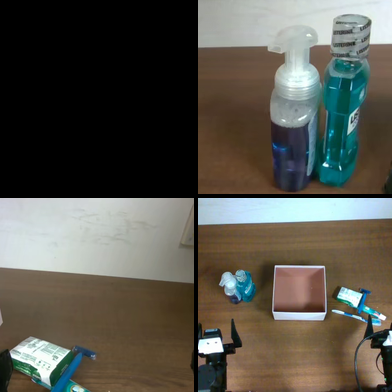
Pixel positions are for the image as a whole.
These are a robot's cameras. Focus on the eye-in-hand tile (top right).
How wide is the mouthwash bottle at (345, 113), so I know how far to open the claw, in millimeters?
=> It measures about 35mm.
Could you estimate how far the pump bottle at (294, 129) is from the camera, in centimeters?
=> Looks like 24.2cm.
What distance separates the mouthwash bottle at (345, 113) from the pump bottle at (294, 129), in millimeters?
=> Roughly 48mm.
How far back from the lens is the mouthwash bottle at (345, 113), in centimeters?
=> Depth: 24.1cm.
